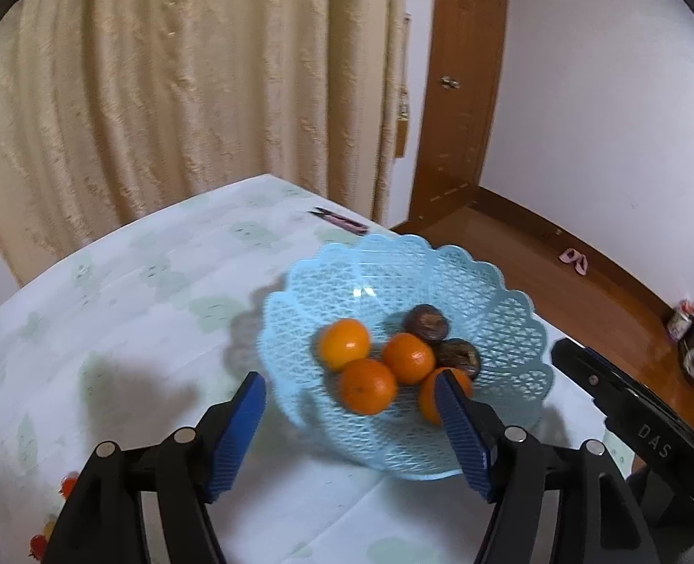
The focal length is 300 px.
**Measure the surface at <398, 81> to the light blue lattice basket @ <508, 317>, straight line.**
As the crow flies, the surface at <398, 81> to the light blue lattice basket @ <508, 317> is 0.88 metres.

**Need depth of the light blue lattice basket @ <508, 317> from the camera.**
The distance between the lens and the light blue lattice basket @ <508, 317> is 0.23 metres.

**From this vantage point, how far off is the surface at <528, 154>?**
The surface at <528, 154> lies at roughly 1.82 metres from the camera.

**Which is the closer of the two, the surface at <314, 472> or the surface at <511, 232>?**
Of the surface at <314, 472> and the surface at <511, 232>, the shallower in depth is the surface at <314, 472>.

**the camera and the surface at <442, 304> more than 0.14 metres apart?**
yes

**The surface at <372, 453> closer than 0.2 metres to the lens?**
yes

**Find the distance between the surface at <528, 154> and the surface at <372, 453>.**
As the crow flies, the surface at <528, 154> to the surface at <372, 453> is 2.42 metres.

